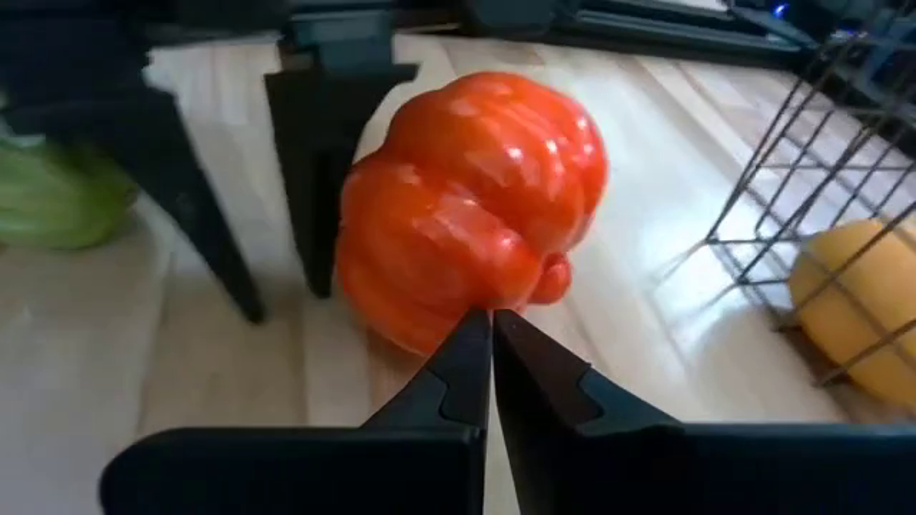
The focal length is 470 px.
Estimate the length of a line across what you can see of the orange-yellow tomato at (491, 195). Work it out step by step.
Real size ≈ 8.1 cm
Edge pixels: (337, 260), (603, 149)
Apparent size = √((603 − 337)² + (260 − 149)²) = 288 px
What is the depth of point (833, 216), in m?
0.27
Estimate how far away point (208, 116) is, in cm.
20.7
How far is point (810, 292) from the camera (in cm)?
18.0
